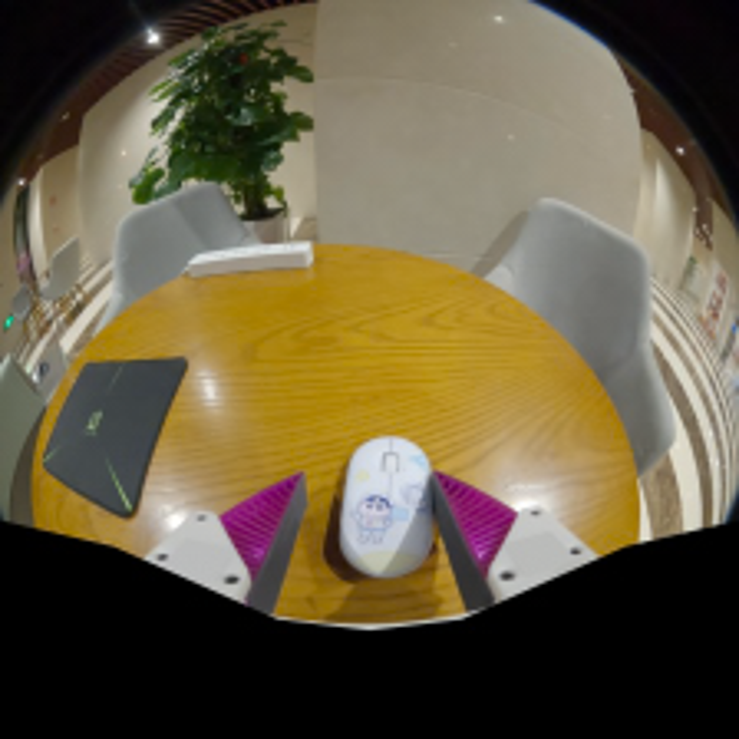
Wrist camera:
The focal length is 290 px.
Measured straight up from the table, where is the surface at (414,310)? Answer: 0mm
